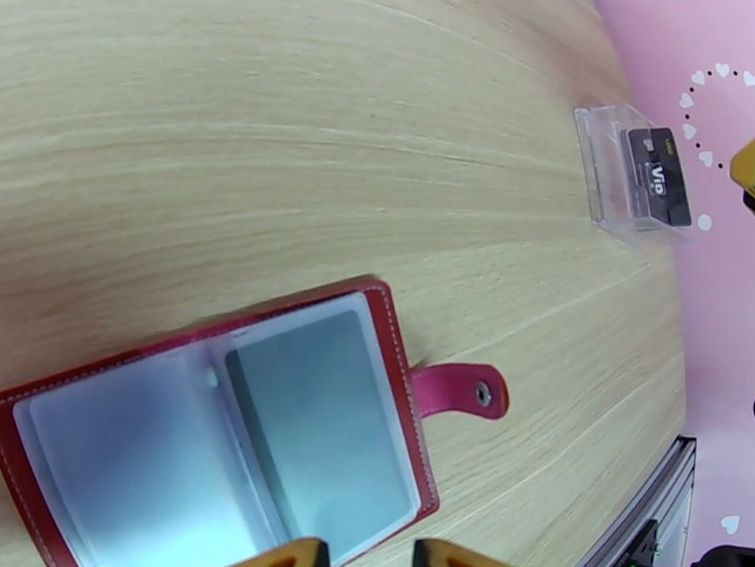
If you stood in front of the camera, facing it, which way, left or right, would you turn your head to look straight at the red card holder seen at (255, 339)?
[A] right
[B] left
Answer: [A]
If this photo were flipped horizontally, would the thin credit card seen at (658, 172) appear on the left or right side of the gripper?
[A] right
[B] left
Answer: [B]
